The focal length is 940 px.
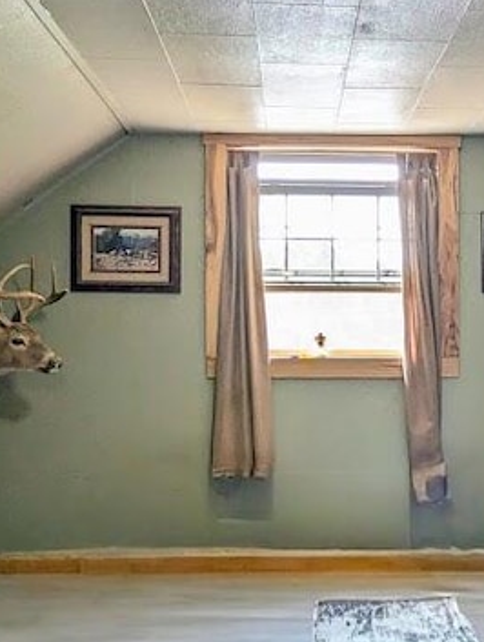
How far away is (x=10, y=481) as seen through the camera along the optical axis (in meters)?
5.56

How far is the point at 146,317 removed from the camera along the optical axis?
560cm

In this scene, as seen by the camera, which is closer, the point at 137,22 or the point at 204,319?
the point at 137,22

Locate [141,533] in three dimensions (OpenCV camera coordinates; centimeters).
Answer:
(-58, 124, 553)

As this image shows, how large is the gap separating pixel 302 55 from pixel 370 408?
7.31 ft

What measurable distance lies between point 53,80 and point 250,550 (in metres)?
2.79

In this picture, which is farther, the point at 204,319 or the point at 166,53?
the point at 204,319

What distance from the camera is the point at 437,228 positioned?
5450 millimetres

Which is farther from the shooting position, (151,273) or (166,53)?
(151,273)

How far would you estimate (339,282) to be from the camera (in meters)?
5.63

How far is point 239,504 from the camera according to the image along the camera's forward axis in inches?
217

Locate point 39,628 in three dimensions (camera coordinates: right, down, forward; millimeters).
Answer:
(-899, 1383, 4297)

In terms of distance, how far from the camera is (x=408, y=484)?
5445 millimetres

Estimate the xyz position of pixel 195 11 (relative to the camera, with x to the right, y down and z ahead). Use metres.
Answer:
(-0.16, -1.14, 3.61)

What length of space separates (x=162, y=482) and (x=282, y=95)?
91.0 inches

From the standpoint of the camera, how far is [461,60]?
4.05m

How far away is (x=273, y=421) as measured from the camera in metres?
5.52

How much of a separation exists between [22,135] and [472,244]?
2559 mm

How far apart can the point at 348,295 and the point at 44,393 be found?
6.09ft

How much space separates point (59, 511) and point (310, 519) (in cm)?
145

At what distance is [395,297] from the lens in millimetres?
5628
